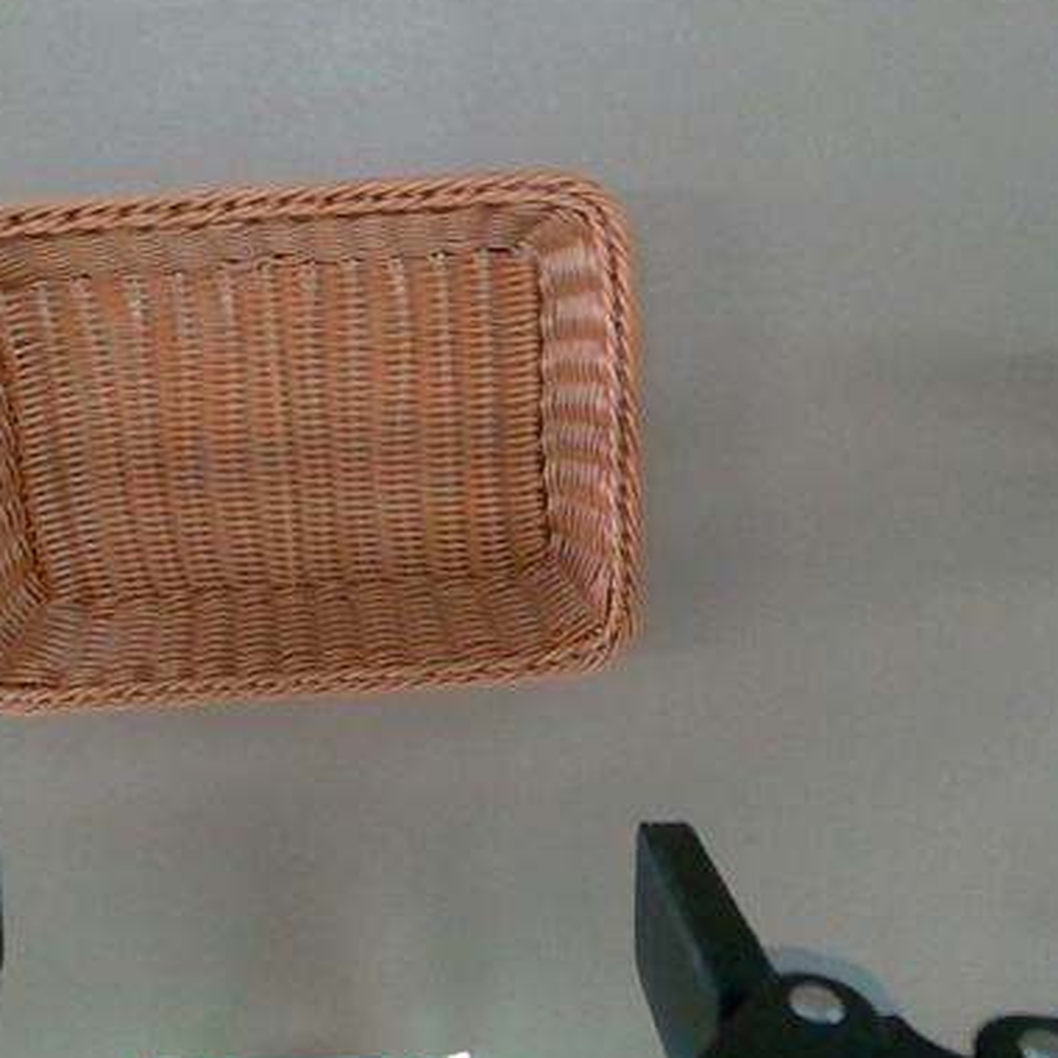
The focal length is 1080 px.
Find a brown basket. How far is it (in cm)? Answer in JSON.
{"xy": [260, 438], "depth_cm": 56.0}
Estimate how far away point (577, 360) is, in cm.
52.7
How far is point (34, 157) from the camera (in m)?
0.526
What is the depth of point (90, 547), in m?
0.571
